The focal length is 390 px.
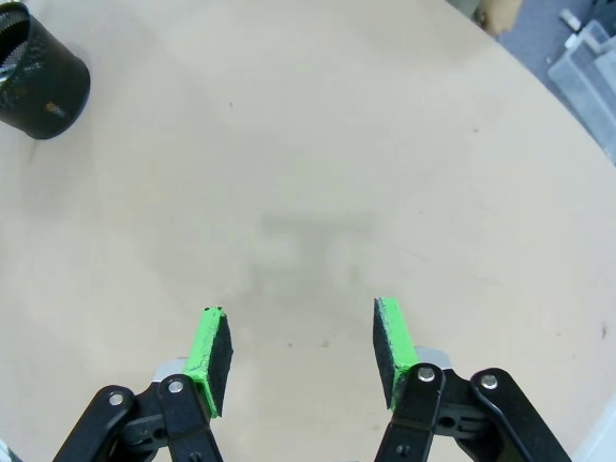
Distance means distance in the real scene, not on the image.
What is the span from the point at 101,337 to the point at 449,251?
0.924 ft

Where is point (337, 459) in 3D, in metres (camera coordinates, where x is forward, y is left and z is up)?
(0.277, -0.025, -0.185)

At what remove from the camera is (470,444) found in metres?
0.098

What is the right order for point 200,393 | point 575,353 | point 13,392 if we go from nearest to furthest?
point 200,393 < point 13,392 < point 575,353

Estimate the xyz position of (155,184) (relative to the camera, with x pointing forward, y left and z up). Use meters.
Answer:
(0.277, 0.115, 0.035)

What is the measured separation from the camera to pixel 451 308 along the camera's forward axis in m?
0.286

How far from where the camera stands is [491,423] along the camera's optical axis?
0.300ft

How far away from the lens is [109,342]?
0.884 feet

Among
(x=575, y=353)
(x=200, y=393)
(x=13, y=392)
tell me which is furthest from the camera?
(x=575, y=353)

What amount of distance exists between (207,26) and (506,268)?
0.317 meters

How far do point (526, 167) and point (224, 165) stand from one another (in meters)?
0.250

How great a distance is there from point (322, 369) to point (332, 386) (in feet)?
0.053

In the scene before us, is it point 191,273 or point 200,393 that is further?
point 191,273

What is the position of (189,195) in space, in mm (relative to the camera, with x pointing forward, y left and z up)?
(278, 88, 26)

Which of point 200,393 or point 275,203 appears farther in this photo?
point 275,203

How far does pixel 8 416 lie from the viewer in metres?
0.258

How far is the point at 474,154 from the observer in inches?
11.50

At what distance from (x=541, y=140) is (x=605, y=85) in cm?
157.5

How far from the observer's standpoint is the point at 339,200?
28.4 centimetres

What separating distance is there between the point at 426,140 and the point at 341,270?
0.398 ft

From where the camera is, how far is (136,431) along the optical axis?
9.3cm

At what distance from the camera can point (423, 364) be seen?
0.107m
